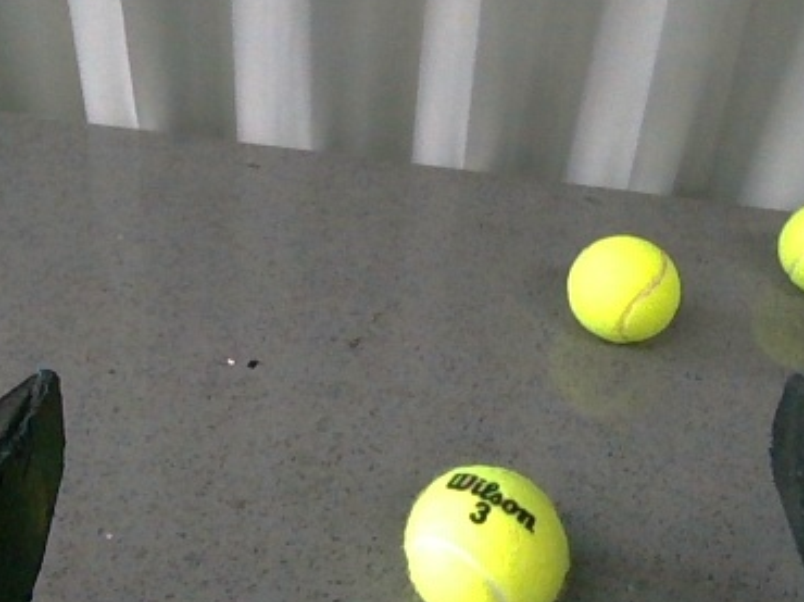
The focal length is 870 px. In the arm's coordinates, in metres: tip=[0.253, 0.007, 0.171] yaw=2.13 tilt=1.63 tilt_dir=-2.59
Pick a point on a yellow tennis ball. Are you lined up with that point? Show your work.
Yellow tennis ball: at (485, 546)
Spot straight below the gripper: below the picture
Error right in the picture ≈ 0.059 m
Error up in the picture ≈ 0.170 m
Picture right, in the arm's axes = (cos(yaw), sin(yaw)) = (cos(2.13), sin(2.13)) = (-0.531, 0.848)
Picture up, in the arm's axes = (-sin(yaw), cos(yaw)) = (-0.848, -0.531)
Move = error right · picture right + error up · picture up = 0.059 · (-0.531, 0.848) + 0.170 · (-0.848, -0.531) = (-0.175, -0.040) m
Target = tip + move = (0.253, 0.007) + (-0.175, -0.040) = (0.078, -0.033) m
Length of the move = √((-0.175)² + (-0.040)²) = 0.180 m
Lined up (within 0.02 m)? 0.180 ≥ 0.02, so no
